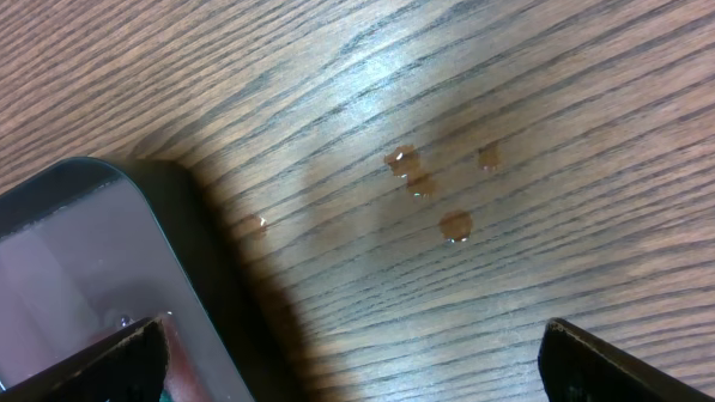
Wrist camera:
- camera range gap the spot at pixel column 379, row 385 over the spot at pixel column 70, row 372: 12 centimetres
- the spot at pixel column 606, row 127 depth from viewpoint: 14 centimetres
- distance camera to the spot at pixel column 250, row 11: 15 centimetres
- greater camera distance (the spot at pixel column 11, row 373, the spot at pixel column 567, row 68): The spot at pixel column 11, row 373
